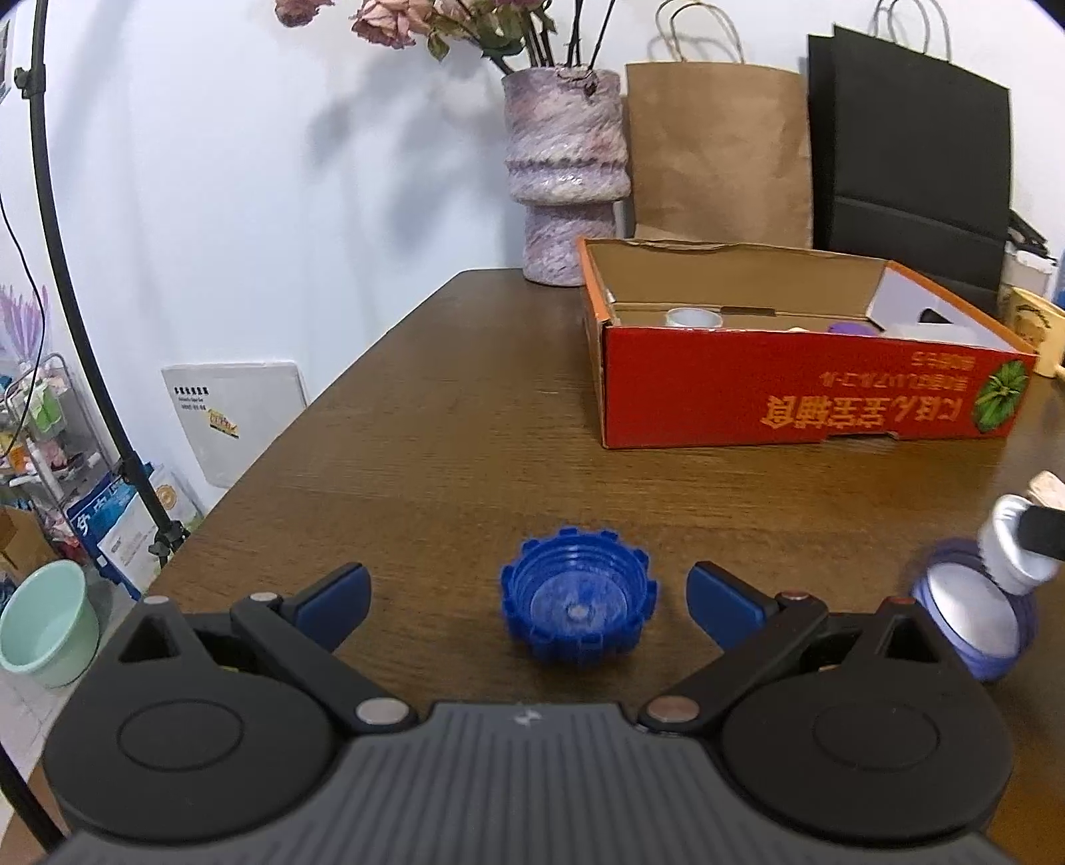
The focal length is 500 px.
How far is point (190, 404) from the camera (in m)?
0.91
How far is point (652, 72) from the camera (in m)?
0.42
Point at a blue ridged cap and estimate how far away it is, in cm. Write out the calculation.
Position in the image: (578, 593)
Edge pixels: (501, 588), (655, 603)
Size in the image = sqrt((655 - 501)^2 + (603 - 588)^2) = 155 px
True size: about 5.2 cm
Depth = focal length * true size / size in the image = 500 * 5.2 / 155 = 16.8 cm
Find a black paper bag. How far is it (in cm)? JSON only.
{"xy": [896, 148], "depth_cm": 33.9}
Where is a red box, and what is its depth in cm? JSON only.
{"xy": [745, 382], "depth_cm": 23.2}
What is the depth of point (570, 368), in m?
0.35
